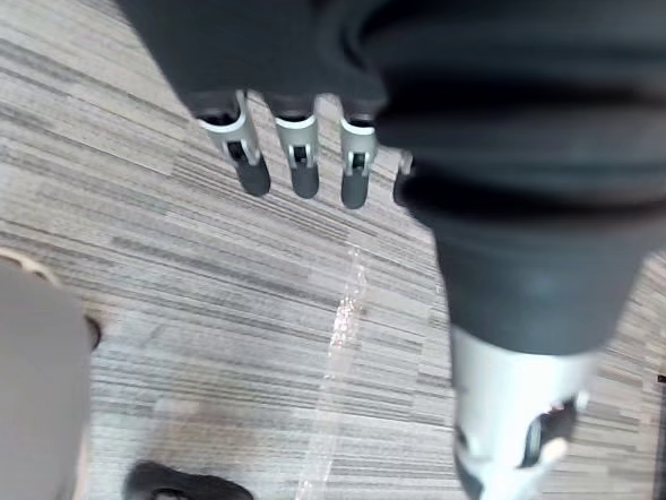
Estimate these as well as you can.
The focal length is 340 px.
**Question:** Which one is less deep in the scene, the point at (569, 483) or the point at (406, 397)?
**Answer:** the point at (406, 397)

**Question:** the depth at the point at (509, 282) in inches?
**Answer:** 2.3in

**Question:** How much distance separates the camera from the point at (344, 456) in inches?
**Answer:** 24.3in

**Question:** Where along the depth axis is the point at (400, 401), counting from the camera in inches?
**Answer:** 26.6in

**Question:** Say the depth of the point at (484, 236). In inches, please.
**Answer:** 2.3in

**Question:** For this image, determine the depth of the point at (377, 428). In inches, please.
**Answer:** 25.6in

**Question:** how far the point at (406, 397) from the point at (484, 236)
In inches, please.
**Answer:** 27.8in

